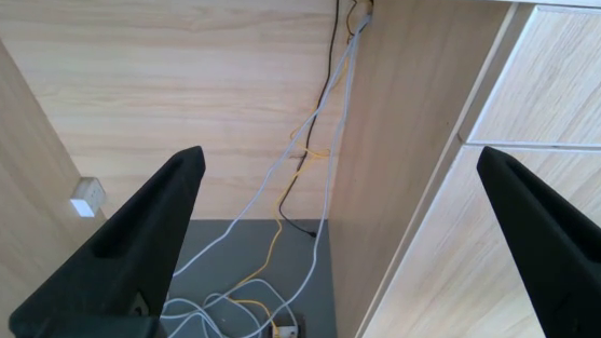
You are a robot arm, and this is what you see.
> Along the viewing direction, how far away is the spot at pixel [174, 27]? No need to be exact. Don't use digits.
twenty-nine inches
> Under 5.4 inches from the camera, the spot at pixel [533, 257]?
yes
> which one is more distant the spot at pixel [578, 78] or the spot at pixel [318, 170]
the spot at pixel [318, 170]
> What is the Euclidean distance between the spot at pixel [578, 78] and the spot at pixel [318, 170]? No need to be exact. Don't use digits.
thirty inches
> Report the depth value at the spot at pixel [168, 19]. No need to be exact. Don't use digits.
twenty-nine inches
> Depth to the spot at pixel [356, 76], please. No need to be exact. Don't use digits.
thirty-one inches
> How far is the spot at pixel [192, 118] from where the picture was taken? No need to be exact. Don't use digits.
thirty-six inches
